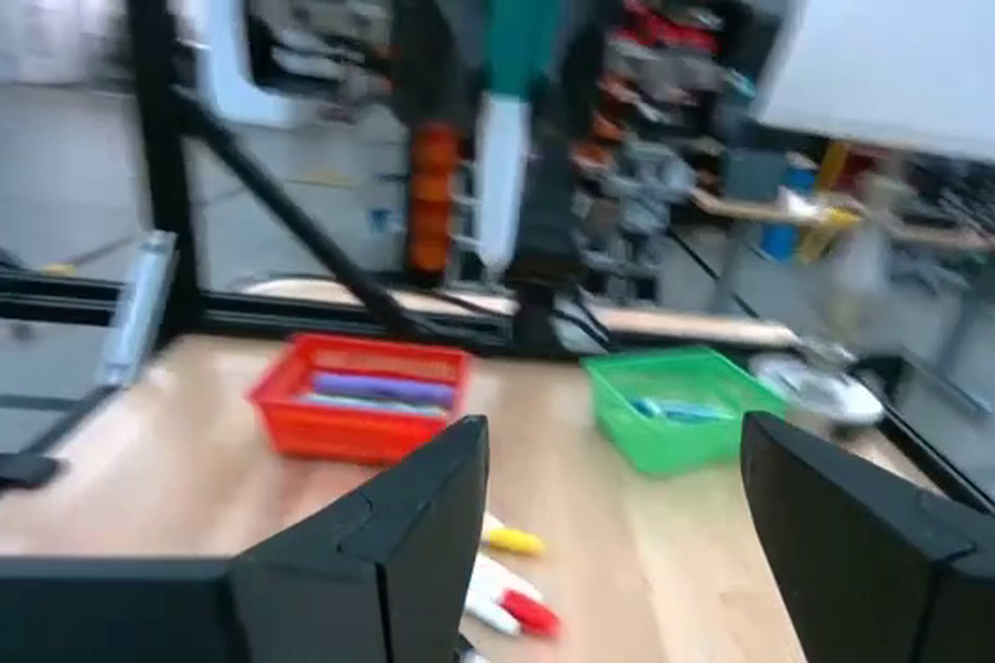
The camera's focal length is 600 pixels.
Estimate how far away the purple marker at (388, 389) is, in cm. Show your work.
Physical size ≈ 12.0 cm
Opposite edges: (312, 381), (455, 396)
Size in the image = √((455 − 312)² + (396 − 381)²) = 144 px
Depth = focal length × physical size / size in the image = 600 × 12.0 / 144 = 50.0 cm
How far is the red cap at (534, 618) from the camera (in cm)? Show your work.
Physical size ≈ 3.7 cm
Opposite edges: (502, 599), (557, 632)
Size in the image = √((557 − 502)² + (632 − 599)²) = 64 px
Depth = focal length × physical size / size in the image = 600 × 3.7 / 64 = 34.7 cm
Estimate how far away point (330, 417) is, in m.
0.432
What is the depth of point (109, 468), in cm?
41.2
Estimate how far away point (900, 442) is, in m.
0.587
